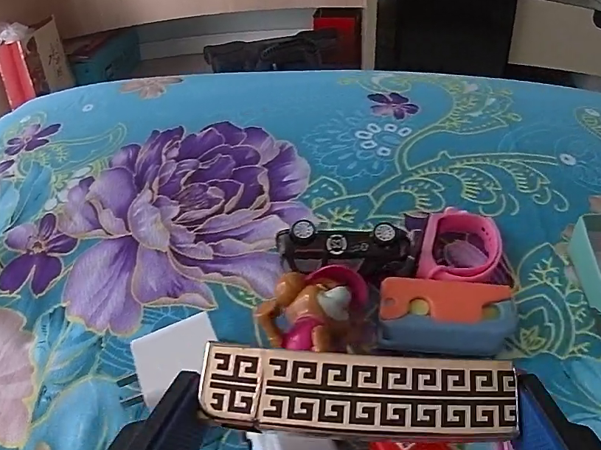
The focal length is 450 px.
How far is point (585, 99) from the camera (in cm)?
41.0
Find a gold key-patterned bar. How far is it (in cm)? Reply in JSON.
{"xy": [252, 387], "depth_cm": 10.3}
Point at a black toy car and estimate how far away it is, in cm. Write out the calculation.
Pixel: (383, 251)
Opposite edges: (277, 247), (414, 251)
Span in pixels = √((414 - 277)² + (251 - 247)²) = 137 px
True span ≈ 7.4 cm
Distance = focal length × true span / span in pixels = 450 × 7.4 / 137 = 24.3 cm
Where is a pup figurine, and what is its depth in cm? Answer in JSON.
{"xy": [321, 301], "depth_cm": 20.2}
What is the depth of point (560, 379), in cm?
21.0
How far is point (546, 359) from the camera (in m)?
0.219
